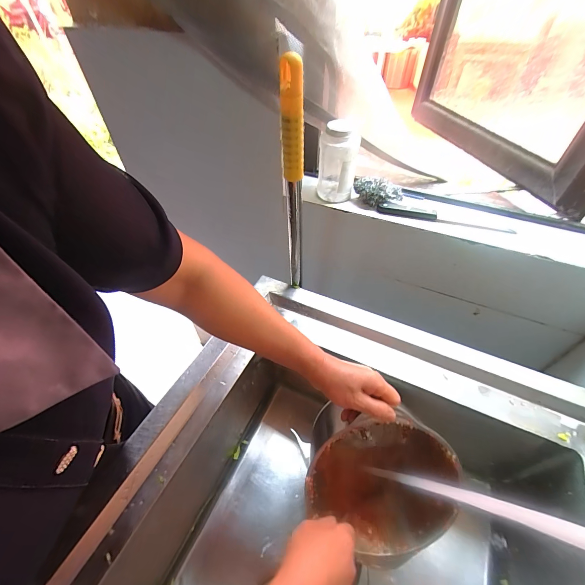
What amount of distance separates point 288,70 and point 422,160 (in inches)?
21.90

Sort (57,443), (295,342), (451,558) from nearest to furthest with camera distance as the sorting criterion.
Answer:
(57,443) → (295,342) → (451,558)

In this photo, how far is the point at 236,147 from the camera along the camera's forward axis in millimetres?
678

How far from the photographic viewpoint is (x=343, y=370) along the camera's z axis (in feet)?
1.222

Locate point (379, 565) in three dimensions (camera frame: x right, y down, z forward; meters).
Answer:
(0.122, 0.382, 0.412)

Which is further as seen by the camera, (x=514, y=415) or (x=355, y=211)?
(x=355, y=211)

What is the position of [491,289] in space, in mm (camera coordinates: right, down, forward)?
(381, -6, 562)

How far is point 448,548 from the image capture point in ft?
1.686

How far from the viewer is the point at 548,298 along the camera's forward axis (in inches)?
20.64

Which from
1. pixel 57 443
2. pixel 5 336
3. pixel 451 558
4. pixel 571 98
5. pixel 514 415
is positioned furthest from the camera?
pixel 571 98

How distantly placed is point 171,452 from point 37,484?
25.5 centimetres

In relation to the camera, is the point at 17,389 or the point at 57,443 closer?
the point at 17,389

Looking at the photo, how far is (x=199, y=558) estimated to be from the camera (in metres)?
0.525

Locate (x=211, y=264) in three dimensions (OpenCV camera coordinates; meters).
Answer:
(-0.090, -0.031, 0.324)

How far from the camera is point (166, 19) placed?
17.83 inches

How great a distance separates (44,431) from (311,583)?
258 millimetres

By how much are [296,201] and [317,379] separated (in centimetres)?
25.6

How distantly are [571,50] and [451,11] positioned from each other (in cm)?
55.4

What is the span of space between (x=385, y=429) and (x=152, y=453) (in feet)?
1.285

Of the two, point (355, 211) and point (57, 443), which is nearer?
point (57, 443)

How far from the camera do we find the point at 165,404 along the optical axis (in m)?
0.444

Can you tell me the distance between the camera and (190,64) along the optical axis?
20.08 inches

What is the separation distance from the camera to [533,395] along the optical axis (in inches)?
18.07
